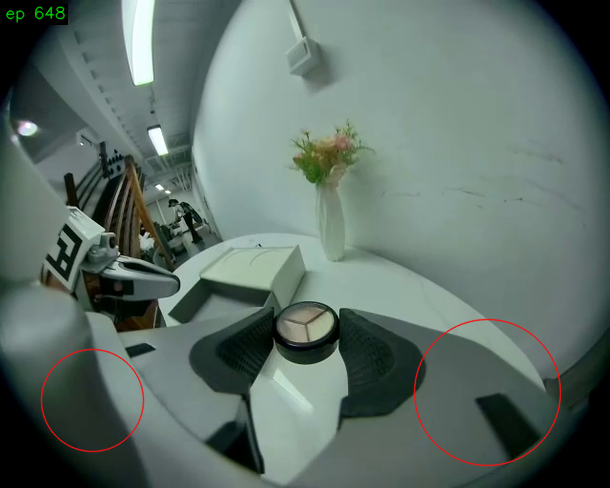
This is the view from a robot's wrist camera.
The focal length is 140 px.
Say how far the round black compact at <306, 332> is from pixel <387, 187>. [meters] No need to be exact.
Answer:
0.33 m.
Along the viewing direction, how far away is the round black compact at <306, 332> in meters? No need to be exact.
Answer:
0.09 m.
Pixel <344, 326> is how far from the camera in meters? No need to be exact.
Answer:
0.09 m.
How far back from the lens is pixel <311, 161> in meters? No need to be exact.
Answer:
0.29 m.
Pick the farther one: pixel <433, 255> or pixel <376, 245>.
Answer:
Pixel <376, 245>.
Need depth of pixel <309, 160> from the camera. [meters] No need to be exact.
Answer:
0.29 m.
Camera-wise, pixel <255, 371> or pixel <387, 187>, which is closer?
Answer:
Pixel <255, 371>.
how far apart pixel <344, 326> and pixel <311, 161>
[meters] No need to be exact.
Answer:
0.30 m.
